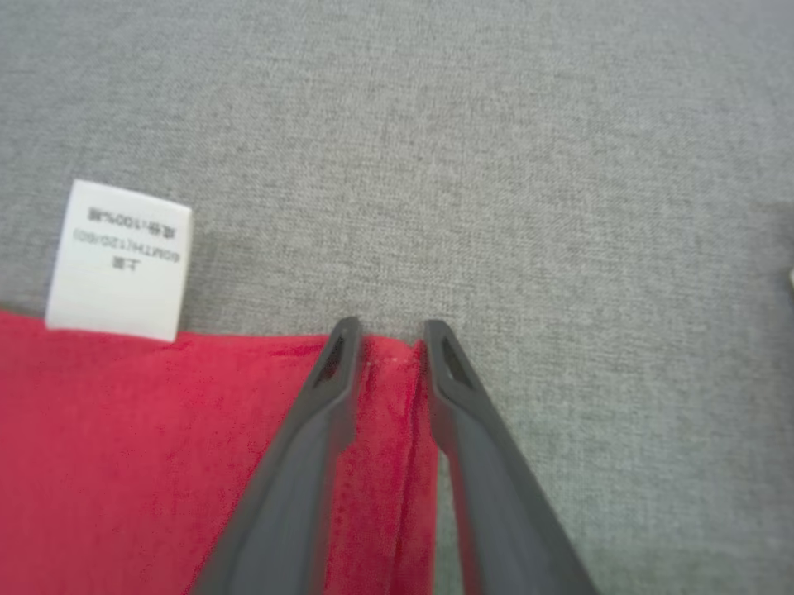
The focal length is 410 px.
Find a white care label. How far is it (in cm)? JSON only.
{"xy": [117, 286], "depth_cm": 8.9}
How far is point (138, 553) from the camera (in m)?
0.081
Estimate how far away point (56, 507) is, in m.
0.083
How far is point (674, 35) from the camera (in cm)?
14.9
